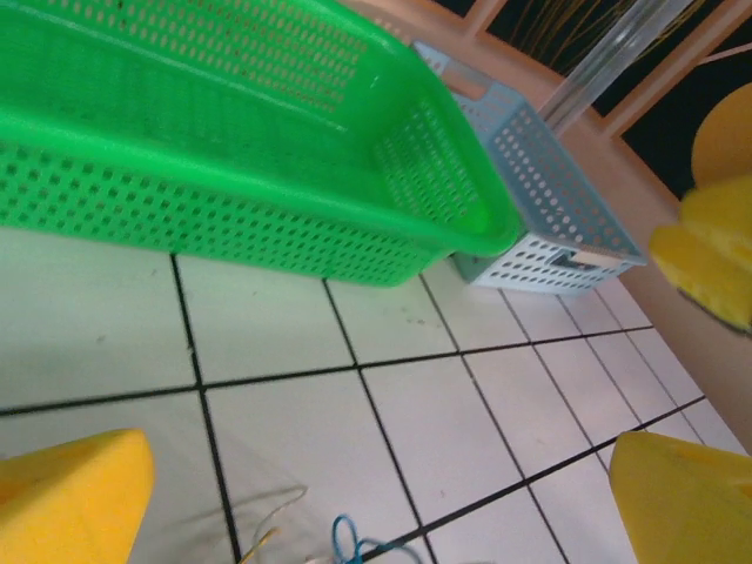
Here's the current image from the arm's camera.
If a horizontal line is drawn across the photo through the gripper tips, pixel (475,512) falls below it.
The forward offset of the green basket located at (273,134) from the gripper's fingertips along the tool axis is 33.8 cm.
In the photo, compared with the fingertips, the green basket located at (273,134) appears higher.
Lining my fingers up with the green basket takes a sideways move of 8.8 cm left.
